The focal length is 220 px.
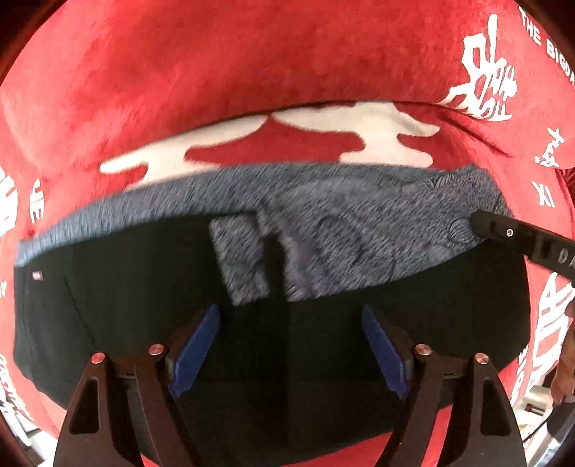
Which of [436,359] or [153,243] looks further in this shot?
[153,243]

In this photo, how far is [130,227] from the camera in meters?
0.125

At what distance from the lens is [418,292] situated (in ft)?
0.395

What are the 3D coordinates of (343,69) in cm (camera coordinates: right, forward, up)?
(4.1, 12.6, 13.3)

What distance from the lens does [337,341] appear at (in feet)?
0.364

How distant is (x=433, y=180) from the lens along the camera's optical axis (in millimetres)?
140

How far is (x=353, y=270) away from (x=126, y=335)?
0.155m

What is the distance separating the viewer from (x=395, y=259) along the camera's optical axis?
0.407 feet

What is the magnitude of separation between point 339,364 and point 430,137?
0.220 m

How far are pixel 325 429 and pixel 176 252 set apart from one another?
5.38 inches

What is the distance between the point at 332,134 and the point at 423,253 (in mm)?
124

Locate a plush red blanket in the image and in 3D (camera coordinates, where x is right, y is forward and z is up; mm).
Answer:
(251, 71), at (-27, 122, 125)

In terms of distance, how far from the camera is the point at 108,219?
0.122m

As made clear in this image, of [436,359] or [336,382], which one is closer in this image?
[436,359]

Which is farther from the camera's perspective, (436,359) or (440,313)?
(440,313)

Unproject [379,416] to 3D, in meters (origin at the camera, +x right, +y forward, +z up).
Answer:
(0.052, 0.091, -0.098)

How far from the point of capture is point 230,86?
5.16 inches

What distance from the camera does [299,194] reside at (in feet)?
0.442
